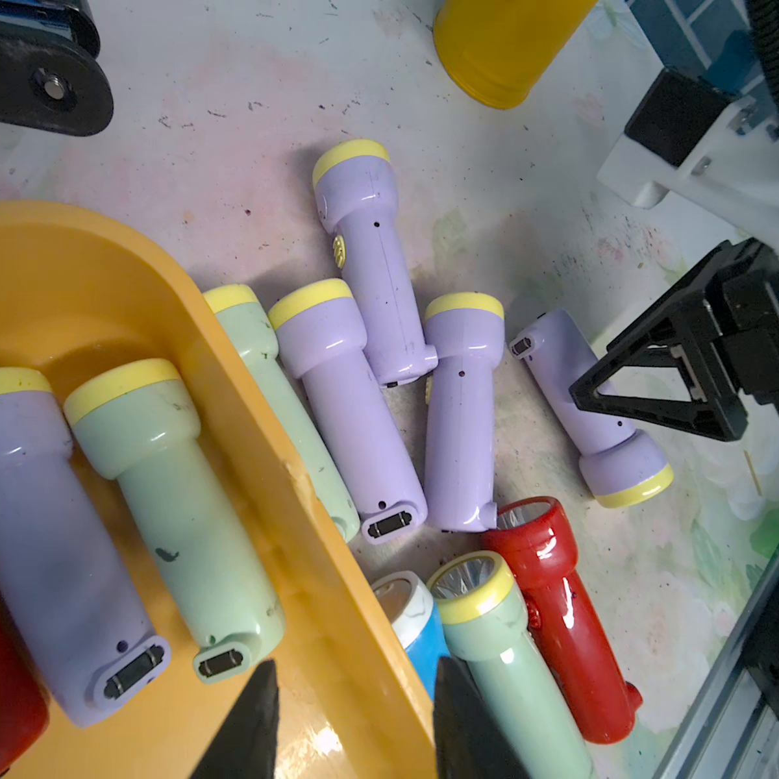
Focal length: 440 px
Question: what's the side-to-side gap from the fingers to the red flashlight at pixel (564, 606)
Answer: 109 millimetres to the right

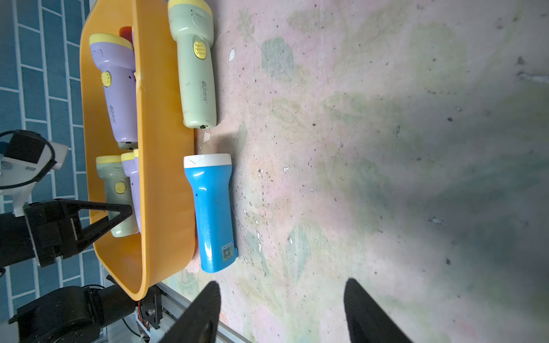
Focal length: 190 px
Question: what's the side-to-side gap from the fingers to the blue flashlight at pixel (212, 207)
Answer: 67 millimetres to the left

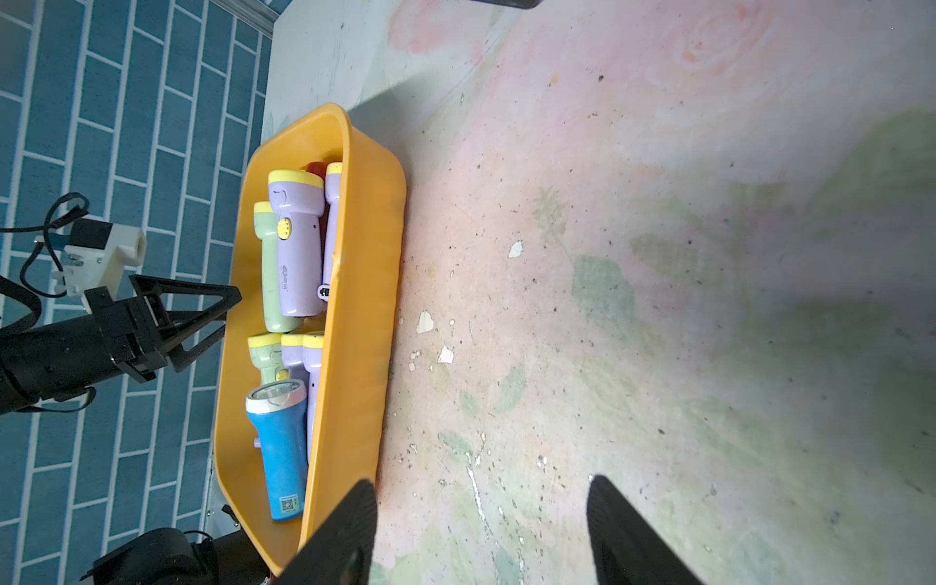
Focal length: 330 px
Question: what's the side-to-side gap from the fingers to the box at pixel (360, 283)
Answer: 88 millimetres to the left

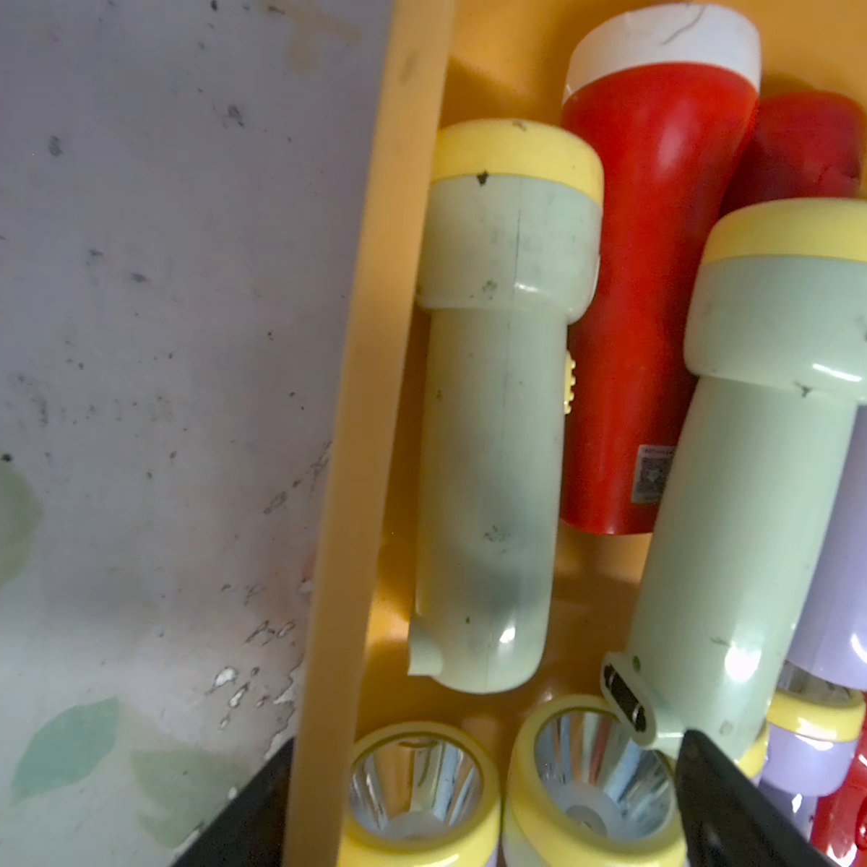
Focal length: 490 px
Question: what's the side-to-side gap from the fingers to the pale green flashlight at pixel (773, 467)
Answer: 57 millimetres to the right

